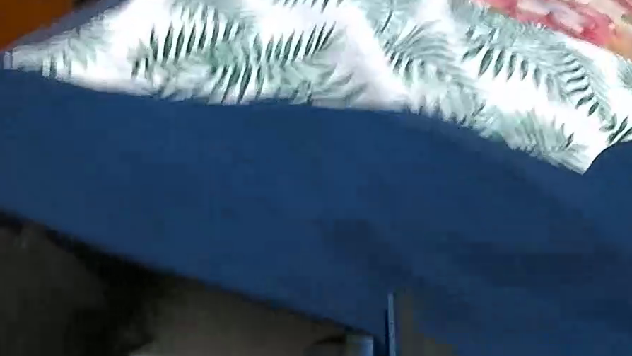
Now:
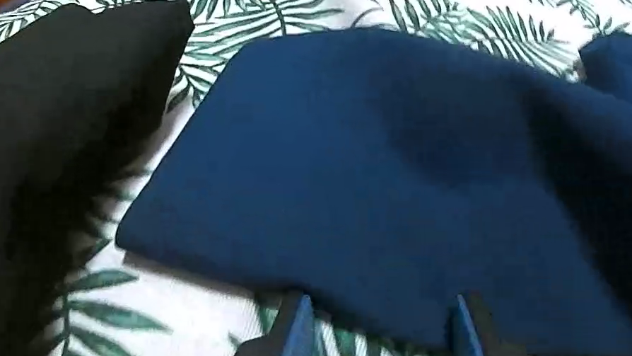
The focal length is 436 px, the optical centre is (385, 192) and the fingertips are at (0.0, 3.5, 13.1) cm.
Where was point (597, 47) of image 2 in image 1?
[611, 155]
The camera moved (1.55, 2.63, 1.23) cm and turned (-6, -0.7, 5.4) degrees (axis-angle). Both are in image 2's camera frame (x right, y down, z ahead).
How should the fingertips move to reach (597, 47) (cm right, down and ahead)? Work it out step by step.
In image 1: (611, 155)
Lens distortion: too large to triangulate
Estimated depth ~ 23.3 cm
Right of the camera ~ 13.0 cm
Down from the camera ~ -8.8 cm
From the fingertips = (right, down, depth) - fingertips = (13.0, -8.8, 23.3) - (0.0, 3.5, 13.1) = (13.0, -12.3, 10.2) cm
Between the fingers? no
